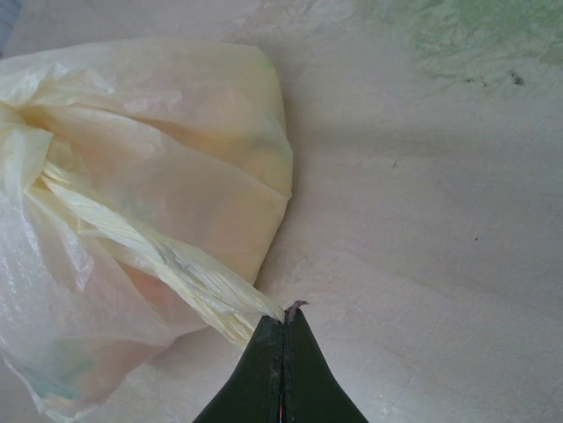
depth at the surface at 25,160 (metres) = 0.151
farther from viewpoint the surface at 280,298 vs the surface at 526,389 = surface at 280,298
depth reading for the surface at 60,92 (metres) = 0.179
